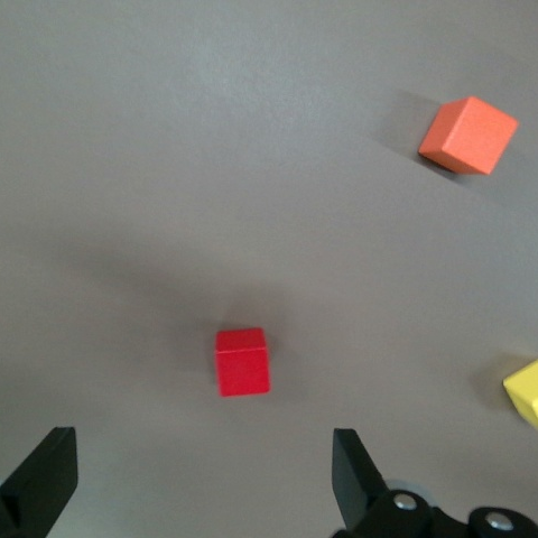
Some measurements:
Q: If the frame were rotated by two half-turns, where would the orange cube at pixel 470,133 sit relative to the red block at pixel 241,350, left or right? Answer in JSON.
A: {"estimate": "right"}
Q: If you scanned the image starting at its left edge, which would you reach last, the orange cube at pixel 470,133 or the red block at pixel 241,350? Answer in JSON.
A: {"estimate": "the orange cube"}
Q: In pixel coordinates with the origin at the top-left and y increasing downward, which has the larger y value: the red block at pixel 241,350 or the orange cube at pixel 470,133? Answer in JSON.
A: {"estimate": "the red block"}
